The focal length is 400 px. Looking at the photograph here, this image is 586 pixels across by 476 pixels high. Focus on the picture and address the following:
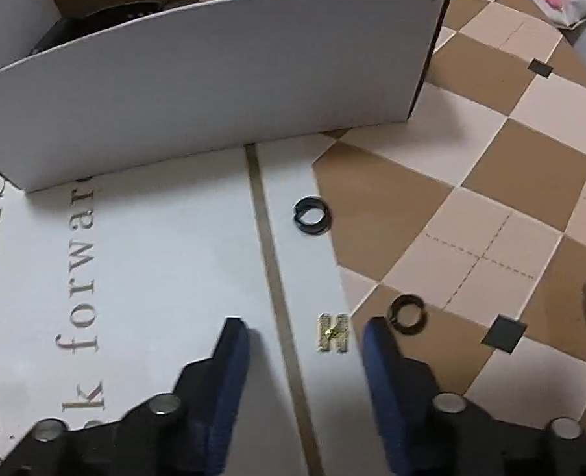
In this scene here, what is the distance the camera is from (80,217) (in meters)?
0.149

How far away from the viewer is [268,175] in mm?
152

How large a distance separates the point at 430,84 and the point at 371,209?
0.073 metres

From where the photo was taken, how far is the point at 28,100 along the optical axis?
10.4cm

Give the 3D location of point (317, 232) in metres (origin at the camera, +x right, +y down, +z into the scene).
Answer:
(0.009, -0.002, 0.143)

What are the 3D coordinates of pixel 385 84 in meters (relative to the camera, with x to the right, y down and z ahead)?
(0.034, -0.056, 0.135)

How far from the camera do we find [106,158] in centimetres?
14.6

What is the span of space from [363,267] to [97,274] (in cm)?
10.0

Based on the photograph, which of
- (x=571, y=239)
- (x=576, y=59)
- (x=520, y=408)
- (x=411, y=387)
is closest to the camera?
(x=411, y=387)

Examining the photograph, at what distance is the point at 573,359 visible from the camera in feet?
0.394

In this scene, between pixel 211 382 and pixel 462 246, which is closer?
pixel 211 382

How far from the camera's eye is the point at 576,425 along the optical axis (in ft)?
0.207

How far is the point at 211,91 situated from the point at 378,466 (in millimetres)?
136

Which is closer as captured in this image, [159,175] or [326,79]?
[326,79]

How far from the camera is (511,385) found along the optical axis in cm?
11.9

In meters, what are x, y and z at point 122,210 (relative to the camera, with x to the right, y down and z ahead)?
(-0.069, -0.011, 0.150)

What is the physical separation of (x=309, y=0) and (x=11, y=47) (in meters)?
0.143

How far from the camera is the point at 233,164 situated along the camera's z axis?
0.155m

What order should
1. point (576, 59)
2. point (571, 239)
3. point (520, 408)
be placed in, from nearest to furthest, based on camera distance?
point (520, 408)
point (571, 239)
point (576, 59)

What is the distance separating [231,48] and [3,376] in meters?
0.153

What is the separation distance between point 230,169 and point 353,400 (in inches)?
3.81

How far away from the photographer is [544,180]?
14.7 centimetres

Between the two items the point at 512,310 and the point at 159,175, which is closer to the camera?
the point at 512,310
